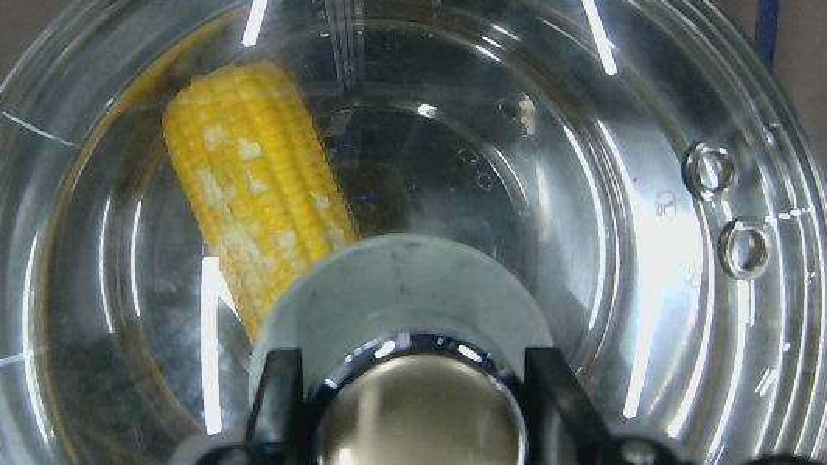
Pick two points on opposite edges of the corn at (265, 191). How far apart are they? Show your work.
Physical size ≈ 4.7 cm
Edges: (198, 220), (328, 165)
Size in the image = √((328 − 198)² + (220 − 165)²) = 141 px
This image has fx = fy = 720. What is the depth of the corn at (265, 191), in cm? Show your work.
Depth = focal length × physical size ÷ size in the image = 720 × 4.7 ÷ 141 = 24.0 cm
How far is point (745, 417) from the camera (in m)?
0.208
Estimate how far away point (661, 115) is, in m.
0.214
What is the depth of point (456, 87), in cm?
27.7
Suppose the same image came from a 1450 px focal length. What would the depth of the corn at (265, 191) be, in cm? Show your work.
Depth = focal length × physical size ÷ size in the image = 1450 × 4.7 ÷ 141 = 48.3 cm
